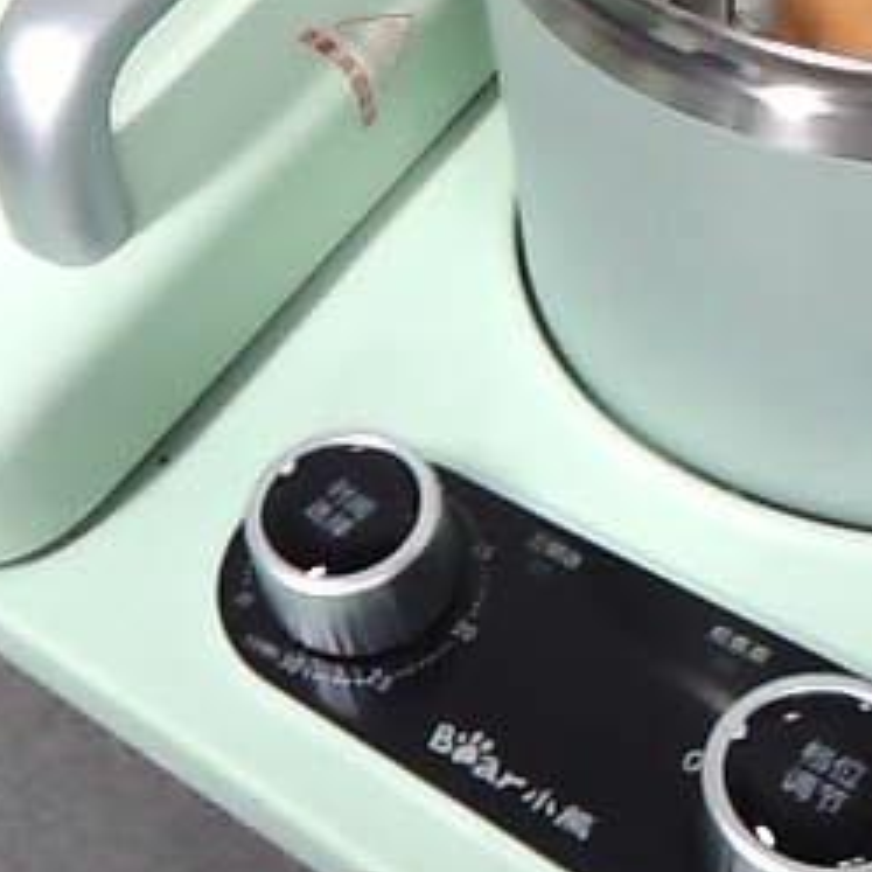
**How much is the width of the dial seen at 351,530? Tell me briefly.**
Close to 1.3 inches.

